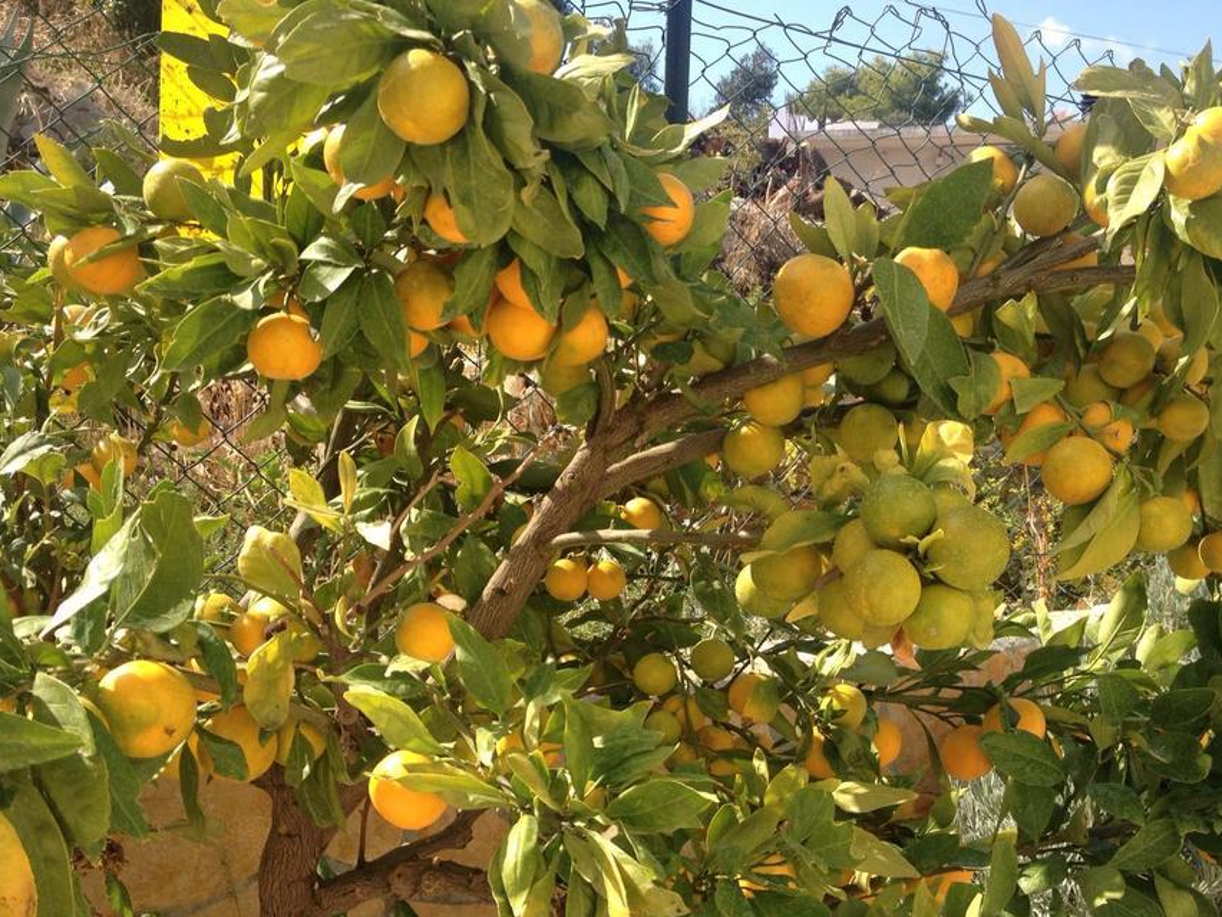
Q: Give me the range from the camera to the ripe orange fruit at pixel (423,98). Roughly is fine.
A: about 89 cm
Q: Quick check: how far is the surface at (231,223) from the thick branch at pixel (395,868)? Roughly is fine.
A: about 62 cm
Q: Give the depth of the thick branch at pixel (395,868) relative to the camera. Roughly is fine.
A: about 141 cm
Q: dist the yellow citrus fruit at pixel (147,708) to the ripe orange fruit at pixel (423,98)? Roughly is fine.
A: about 38 cm
Q: Is it the yellow citrus fruit at pixel (147,708) or the surface at (1119,721) that's closer to the camera?
A: the yellow citrus fruit at pixel (147,708)
